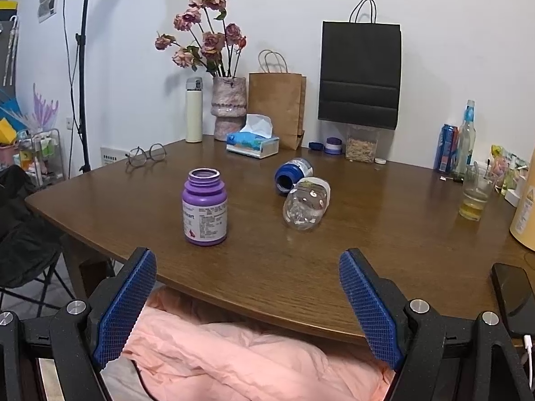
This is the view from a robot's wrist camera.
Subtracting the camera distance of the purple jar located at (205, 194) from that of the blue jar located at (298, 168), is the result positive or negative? Positive.
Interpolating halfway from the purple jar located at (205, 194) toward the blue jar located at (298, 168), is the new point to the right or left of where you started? Right.
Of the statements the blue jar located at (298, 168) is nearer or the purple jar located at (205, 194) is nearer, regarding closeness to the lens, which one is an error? The blue jar is nearer.
